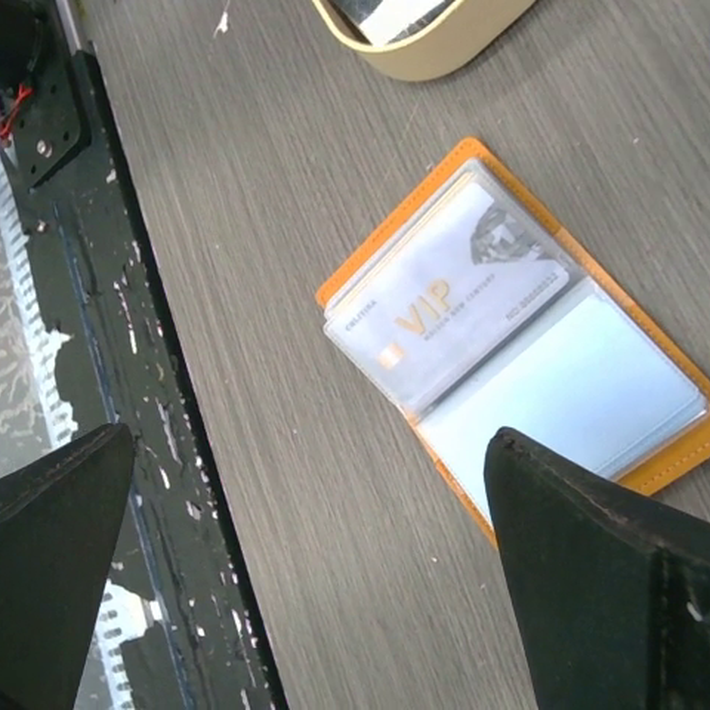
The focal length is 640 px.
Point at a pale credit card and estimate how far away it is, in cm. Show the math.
Pixel: (456, 287)
Edges: (365, 372), (530, 217)
Size in the image = √((530 - 365)² + (372 - 217)²) = 226 px
Actual size ≈ 9.2 cm
Distance = focal length · actual size / size in the image = 640 · 9.2 / 226 = 26.1 cm
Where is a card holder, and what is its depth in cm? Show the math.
Pixel: (482, 318)
Edges: (430, 453), (611, 279)
Size in the image = √((611 - 430)² + (453 - 279)²) = 251 px
Actual size ≈ 10.0 cm
Distance = focal length · actual size / size in the image = 640 · 10.0 / 251 = 25.5 cm
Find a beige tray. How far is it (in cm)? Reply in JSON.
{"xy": [422, 58], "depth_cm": 26.4}
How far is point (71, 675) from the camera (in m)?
0.115
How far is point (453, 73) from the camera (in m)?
0.286
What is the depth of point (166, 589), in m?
0.372
